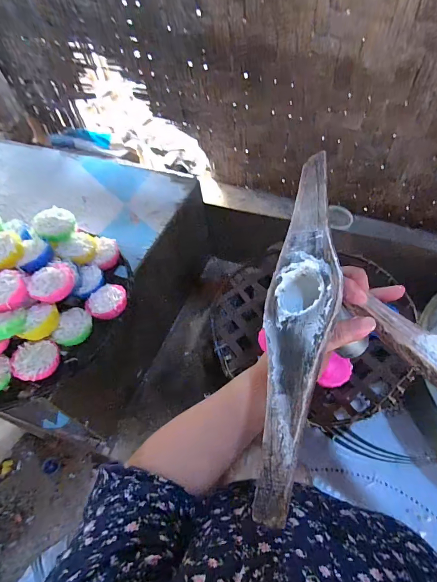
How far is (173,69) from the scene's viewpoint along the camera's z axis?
31.74 inches

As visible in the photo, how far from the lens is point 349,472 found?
554 millimetres

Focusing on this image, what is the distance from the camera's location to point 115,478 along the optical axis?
30.8 centimetres

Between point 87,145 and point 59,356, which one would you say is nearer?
point 59,356

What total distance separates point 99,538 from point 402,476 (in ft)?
1.821

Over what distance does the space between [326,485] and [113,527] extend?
0.445 m

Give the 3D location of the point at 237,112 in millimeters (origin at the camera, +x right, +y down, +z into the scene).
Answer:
(50, -413, 805)

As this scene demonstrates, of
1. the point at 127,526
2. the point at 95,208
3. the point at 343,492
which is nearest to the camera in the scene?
the point at 127,526

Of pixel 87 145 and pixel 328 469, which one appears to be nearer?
pixel 328 469

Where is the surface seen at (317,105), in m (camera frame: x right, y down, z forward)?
(0.209, -0.377, 0.692)

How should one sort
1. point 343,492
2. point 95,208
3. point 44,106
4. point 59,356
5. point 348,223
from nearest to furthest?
1. point 59,356
2. point 343,492
3. point 95,208
4. point 348,223
5. point 44,106

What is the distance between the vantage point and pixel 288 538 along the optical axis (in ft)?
0.829

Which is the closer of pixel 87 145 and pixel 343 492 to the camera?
pixel 343 492

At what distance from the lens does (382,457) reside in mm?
572

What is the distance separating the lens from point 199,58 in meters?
0.756

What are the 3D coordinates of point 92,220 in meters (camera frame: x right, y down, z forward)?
(-0.239, -0.130, 0.675)

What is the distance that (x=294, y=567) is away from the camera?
224 millimetres

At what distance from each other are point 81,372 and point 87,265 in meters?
0.227

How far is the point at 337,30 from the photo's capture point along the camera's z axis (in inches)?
23.08

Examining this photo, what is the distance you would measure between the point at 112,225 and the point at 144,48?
446 millimetres

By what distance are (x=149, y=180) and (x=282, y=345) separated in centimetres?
62.0

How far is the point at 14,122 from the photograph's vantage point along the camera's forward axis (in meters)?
1.106

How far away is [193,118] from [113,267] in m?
0.501
